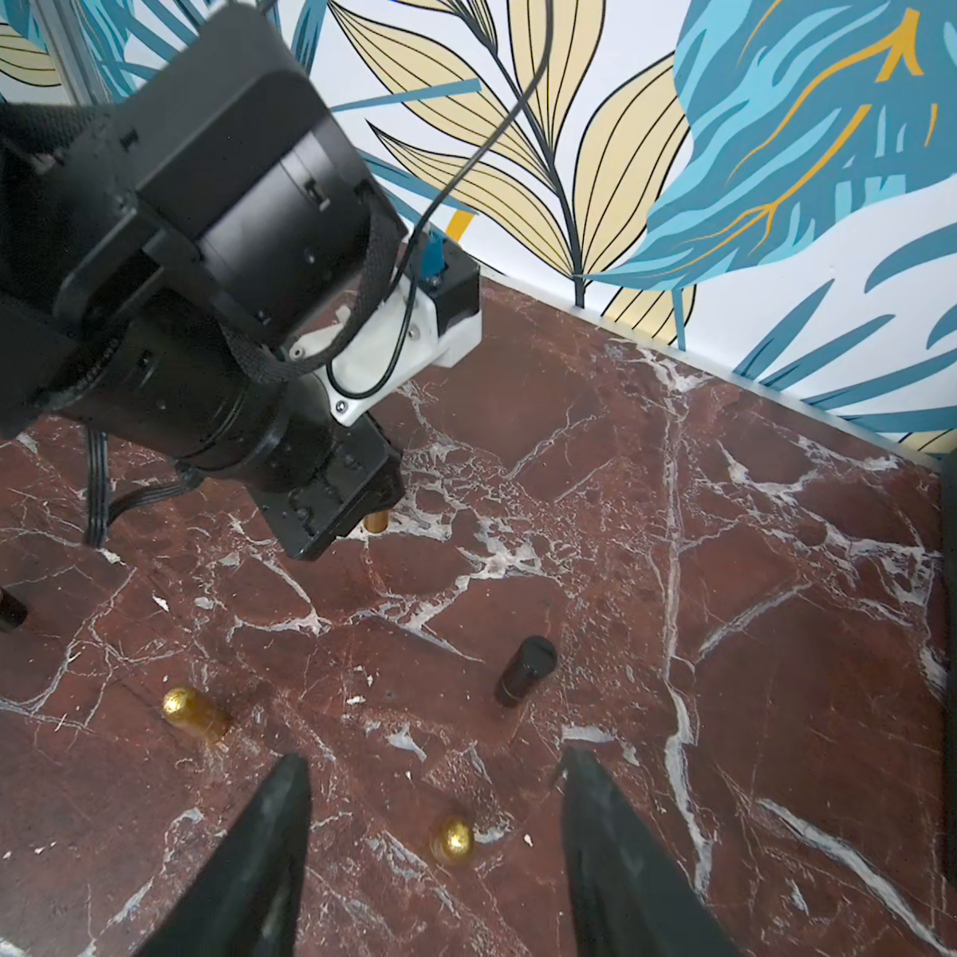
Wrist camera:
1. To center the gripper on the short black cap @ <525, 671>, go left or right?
Confirmed: right.
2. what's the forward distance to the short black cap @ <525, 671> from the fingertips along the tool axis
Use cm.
Estimated 15.0 cm.
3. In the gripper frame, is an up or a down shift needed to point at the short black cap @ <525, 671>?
The gripper should go down.
